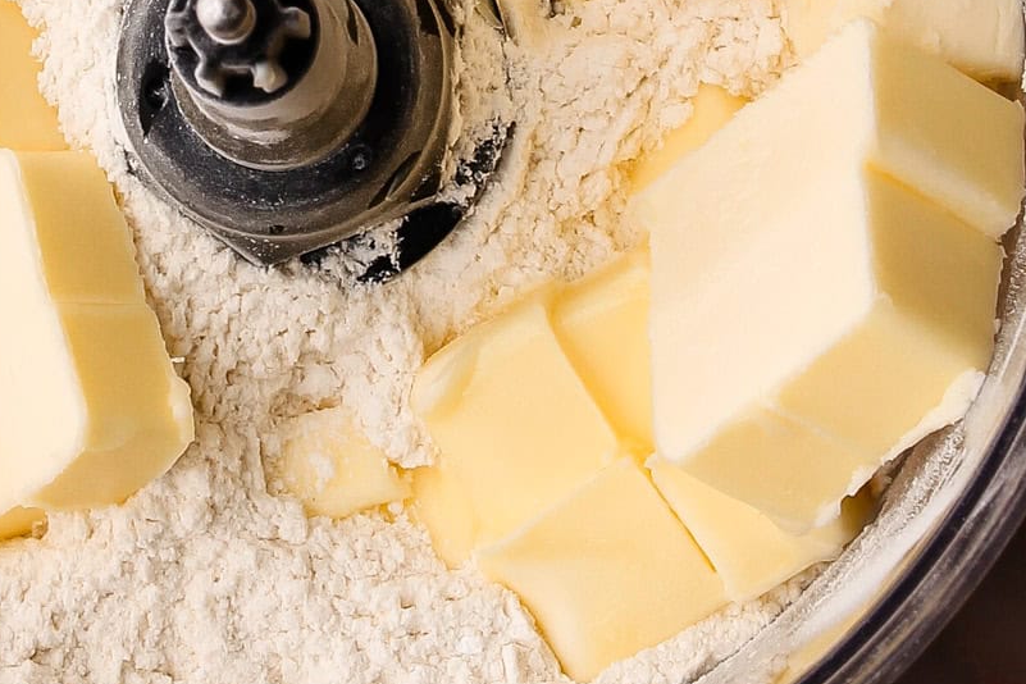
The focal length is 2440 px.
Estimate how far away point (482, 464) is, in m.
0.294
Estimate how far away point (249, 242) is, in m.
0.310
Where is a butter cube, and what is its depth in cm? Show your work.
Pixel: (39, 350)
Edges: (21, 155), (44, 520)
Span in pixels = √((44 − 21)² + (520 − 155)²) = 366 px
Physical span ≈ 4.3 cm
Depth = focal length × physical span ÷ span in pixels = 2440 × 4.3 ÷ 366 = 28.7 cm
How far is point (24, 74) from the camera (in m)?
0.301
